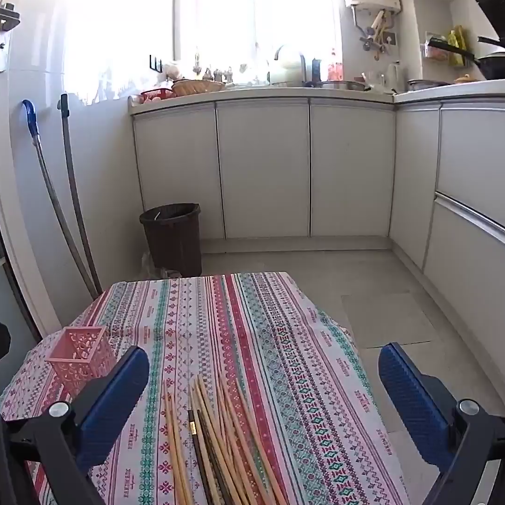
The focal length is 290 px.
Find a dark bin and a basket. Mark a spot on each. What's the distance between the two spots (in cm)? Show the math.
Dark bin: at (172, 227), depth: about 106.4 cm
Basket: at (185, 86), depth: about 114.0 cm
Difference in the image plane: about 71.7 cm
Depth difference = 114.0 - 106.4 = 7.6 cm
Straight-line distance = sqrt(difference in the image plane^2 + depth difference^2) = sqrt(71.7^2 + 7.6^2) = 72.1 cm
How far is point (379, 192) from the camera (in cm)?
124.9
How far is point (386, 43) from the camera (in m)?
1.280
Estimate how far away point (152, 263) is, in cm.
115.3
